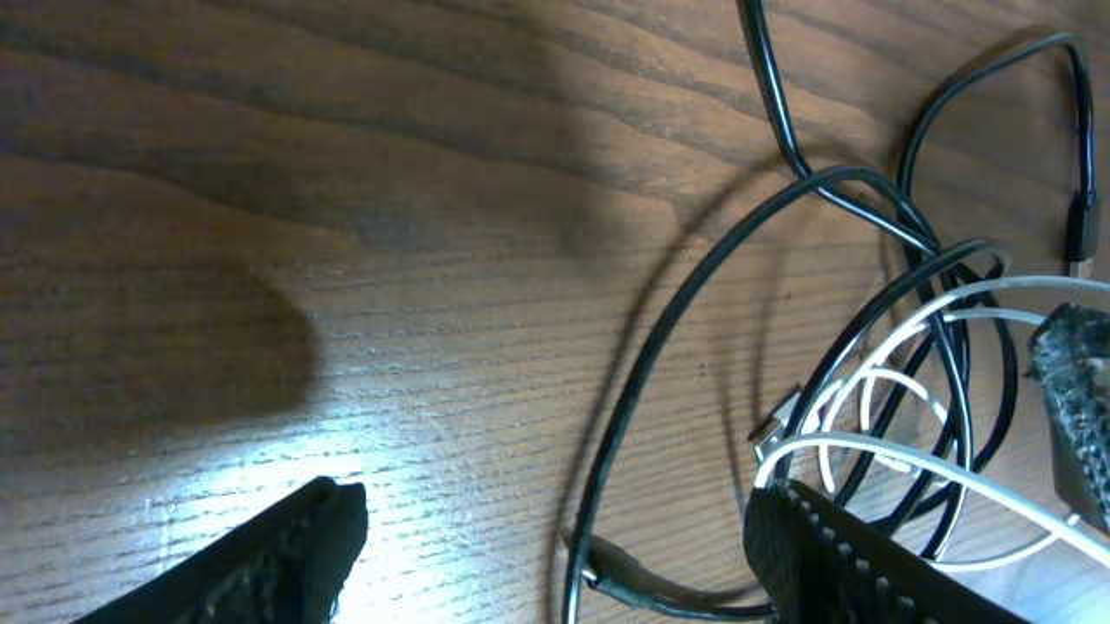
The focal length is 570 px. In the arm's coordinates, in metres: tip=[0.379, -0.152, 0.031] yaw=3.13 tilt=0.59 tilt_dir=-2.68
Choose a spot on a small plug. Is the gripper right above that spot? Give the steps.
Small plug: at (1084, 205)
Spot straight below the gripper: (465, 430)
Offset right in the picture ≈ 0.304 m
Offset up in the picture ≈ 0.053 m
Picture right, in the arm's axes = (cos(yaw), sin(yaw)) = (cos(3.13), sin(3.13)) = (-1.000, 0.012)
Picture up, in the arm's axes = (-sin(yaw), cos(yaw)) = (-0.012, -1.000)
Move = offset right × picture right + offset up × picture up = 0.304 × (-1.000, 0.012) + 0.053 × (-0.012, -1.000) = (-0.305, -0.049) m
Target = tip + move = (0.379, -0.152) + (-0.305, -0.049) = (0.074, -0.201) m
Distance to move = √((-0.305)² + (-0.049)²) = 0.309 m
Lined up (within 0.02 m)? 0.309 ≥ 0.02, so no
